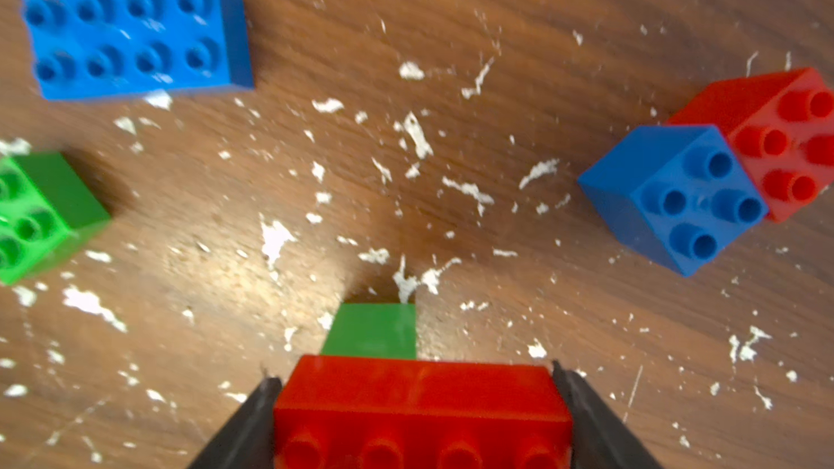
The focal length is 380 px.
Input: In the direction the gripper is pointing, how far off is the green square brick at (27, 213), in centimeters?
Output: around 4.9 cm
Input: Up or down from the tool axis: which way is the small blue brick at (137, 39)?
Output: up
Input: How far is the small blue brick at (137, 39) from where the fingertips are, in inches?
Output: around 5.3 in
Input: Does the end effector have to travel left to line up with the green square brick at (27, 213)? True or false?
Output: true
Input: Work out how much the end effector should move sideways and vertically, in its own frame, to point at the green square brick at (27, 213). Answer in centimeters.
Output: 13.2 cm left / 2.1 cm up
